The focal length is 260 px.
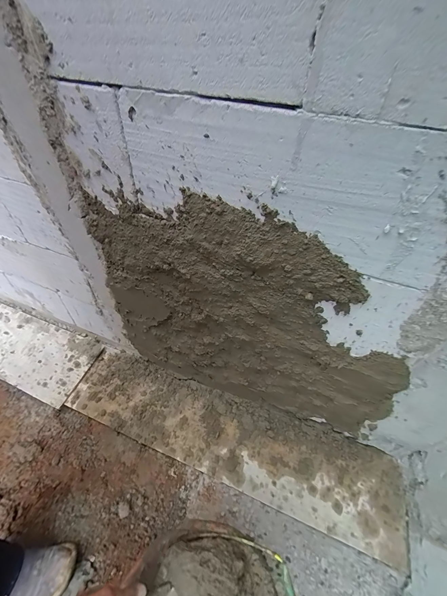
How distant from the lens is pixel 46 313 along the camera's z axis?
1.088 meters

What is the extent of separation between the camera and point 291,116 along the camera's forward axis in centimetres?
32.5

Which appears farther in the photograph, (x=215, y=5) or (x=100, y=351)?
(x=100, y=351)

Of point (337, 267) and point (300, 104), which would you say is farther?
point (337, 267)

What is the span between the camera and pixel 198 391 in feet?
2.969

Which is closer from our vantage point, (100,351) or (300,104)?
(300,104)

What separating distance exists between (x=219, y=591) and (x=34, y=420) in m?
0.823

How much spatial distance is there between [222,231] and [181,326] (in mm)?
350

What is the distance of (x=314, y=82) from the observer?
29.1 centimetres

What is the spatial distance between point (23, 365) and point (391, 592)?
1324 mm

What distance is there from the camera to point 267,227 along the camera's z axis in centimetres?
43.1

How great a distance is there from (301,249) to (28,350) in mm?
1132

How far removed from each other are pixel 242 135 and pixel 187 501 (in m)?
0.903

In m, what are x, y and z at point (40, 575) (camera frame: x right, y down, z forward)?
(-0.442, 0.672, 0.622)

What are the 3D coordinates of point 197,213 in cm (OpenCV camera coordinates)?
(-4.7, -15.2, 46.3)

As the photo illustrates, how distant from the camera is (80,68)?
0.381 m

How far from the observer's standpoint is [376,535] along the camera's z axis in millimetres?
655

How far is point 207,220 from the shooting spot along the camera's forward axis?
463 mm

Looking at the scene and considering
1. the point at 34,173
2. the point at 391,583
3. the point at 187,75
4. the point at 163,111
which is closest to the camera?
the point at 187,75

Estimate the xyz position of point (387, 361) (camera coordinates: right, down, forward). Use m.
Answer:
(0.338, 0.131, 0.528)

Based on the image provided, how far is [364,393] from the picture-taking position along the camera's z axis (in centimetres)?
61.5

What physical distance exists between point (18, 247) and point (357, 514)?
1.254m

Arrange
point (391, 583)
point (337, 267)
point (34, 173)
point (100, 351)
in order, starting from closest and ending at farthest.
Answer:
1. point (337, 267)
2. point (34, 173)
3. point (391, 583)
4. point (100, 351)
